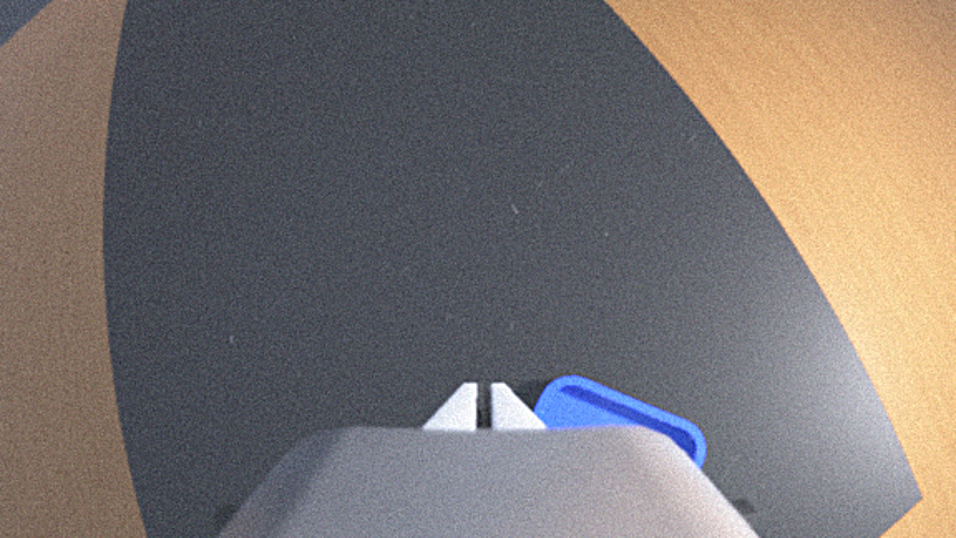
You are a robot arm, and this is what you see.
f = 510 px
To aim the TCP right at point (521, 140), is that up or down in the image? Use a full sentence.
Answer: To aim directly at point (521, 140), the end effector must shift, in its own camera frame, up.
What is the depth gap between the gripper fingertips and point (314, 356), along the approach direction only? Use a full sentence.
Answer: The approach depth from the fingertips to point (314, 356) is about 26.9 centimetres.
Still short of point (521, 140) after the jaws advance 80 centimetres straight ahead?
Answer: No.
Must the jaws be moved left so they line up with point (521, 140)?
Answer: No.
What's the horizontal offset of point (618, 289) from the tool tip in this view? Use a full sentence.
Answer: The side offset from the fingertips to point (618, 289) works out to 11.3 centimetres right.
How far apart sideways are the gripper tips and point (314, 356), and in what direction? Use a full sentence.
Answer: The lateral shift required before the jaws line up with point (314, 356) is 14.9 centimetres left.
